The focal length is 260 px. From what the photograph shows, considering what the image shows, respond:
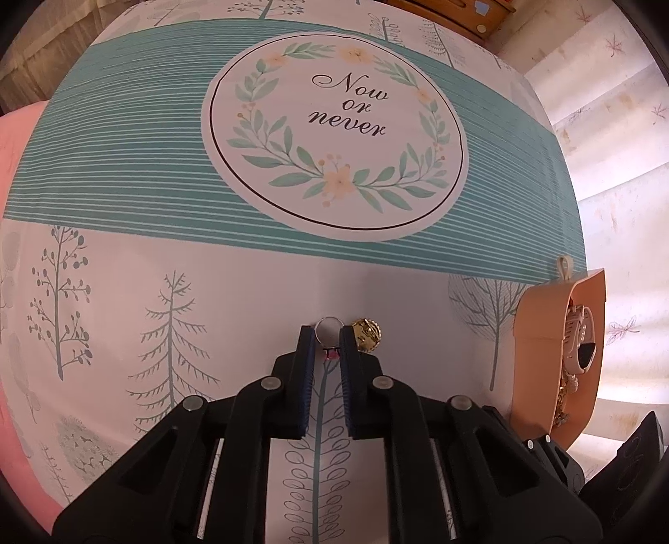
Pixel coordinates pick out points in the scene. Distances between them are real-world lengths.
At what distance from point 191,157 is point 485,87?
12.22 inches

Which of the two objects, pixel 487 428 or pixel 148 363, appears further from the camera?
pixel 148 363

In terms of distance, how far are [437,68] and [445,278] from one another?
0.708ft

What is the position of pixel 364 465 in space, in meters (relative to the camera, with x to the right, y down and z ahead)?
(0.023, 0.127, 0.124)

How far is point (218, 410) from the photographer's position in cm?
6.7

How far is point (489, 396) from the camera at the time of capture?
0.15 m

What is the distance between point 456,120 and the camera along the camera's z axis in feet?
0.59

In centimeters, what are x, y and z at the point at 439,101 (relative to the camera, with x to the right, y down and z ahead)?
(9.9, -14.3, 17.9)

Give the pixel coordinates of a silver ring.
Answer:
(328, 327)

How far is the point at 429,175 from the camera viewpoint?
16.1 centimetres

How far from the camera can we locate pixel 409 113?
167mm

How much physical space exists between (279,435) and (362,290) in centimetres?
9.0

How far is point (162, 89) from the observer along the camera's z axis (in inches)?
5.19

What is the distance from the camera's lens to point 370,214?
0.15m

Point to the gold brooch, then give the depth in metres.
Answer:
(367,335), 0.132 metres

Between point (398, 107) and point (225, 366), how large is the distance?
209 mm

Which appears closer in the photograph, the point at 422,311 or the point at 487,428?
the point at 487,428

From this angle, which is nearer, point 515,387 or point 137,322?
point 137,322

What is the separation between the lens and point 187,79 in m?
0.14
